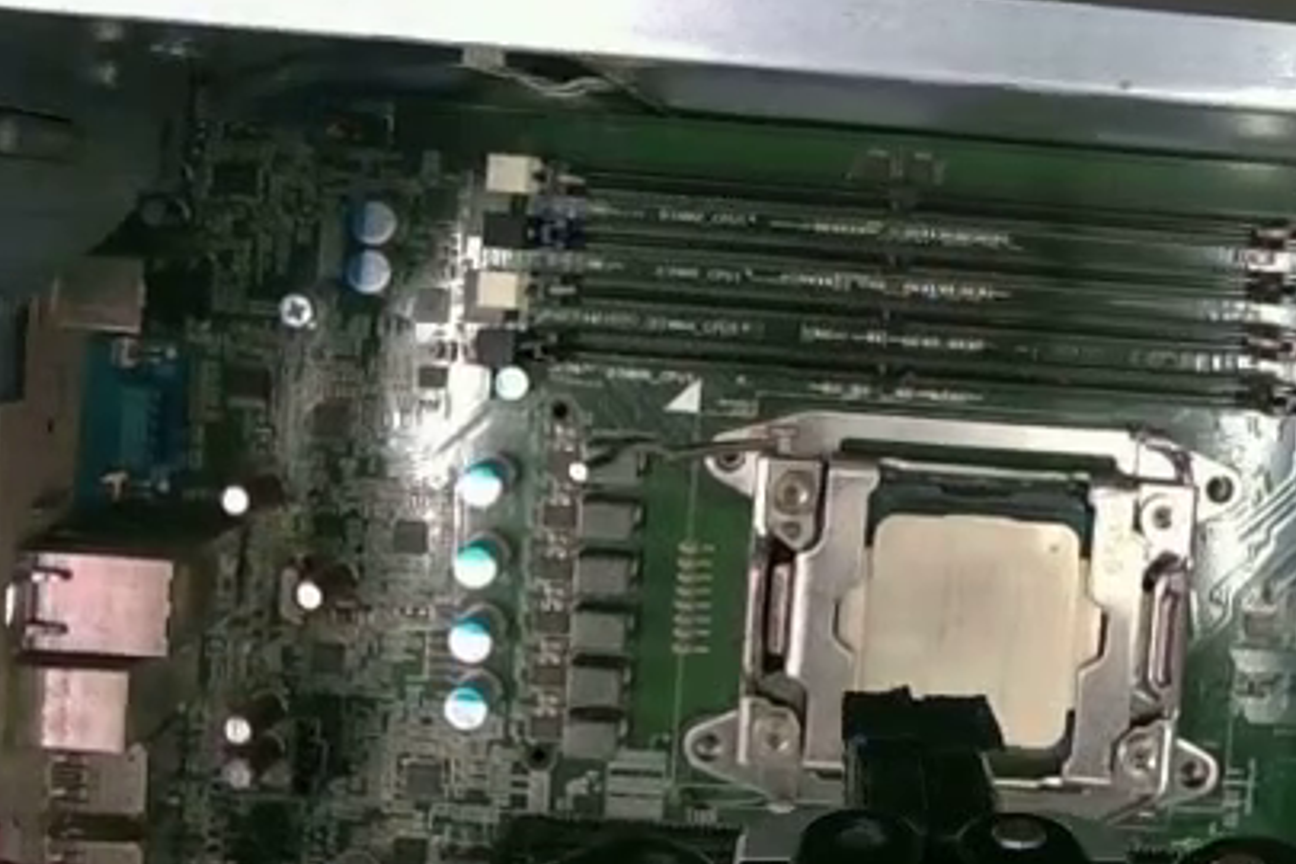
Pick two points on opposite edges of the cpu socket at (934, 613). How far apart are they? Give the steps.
Physical size ~ 8.4 cm
Edge pixels: (749, 601), (1187, 630)
Size in the image = sqrt((1187 - 749)**2 + (630 - 601)**2) = 439 px
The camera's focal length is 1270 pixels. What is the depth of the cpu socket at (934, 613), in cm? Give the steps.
Depth = focal length * physical size / size in the image = 1270 * 8.4 / 439 = 24.3 cm
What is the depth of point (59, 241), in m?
0.178
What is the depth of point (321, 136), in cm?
23.9
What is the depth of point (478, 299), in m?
0.228
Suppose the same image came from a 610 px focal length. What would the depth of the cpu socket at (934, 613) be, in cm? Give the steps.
Depth = focal length * physical size / size in the image = 610 * 8.4 / 439 = 11.7 cm
